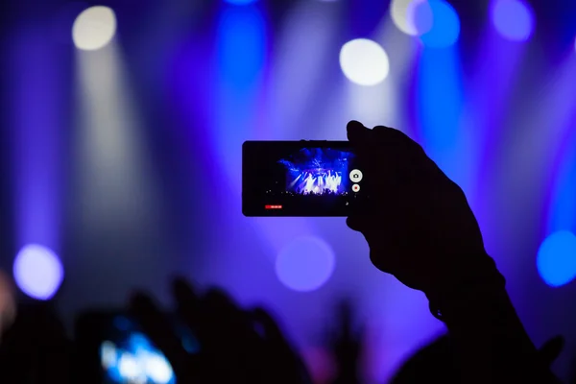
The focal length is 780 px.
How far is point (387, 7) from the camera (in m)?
0.86
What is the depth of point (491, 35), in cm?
86.6
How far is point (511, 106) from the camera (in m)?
0.86
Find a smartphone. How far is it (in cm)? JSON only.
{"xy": [300, 179], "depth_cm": 74.9}
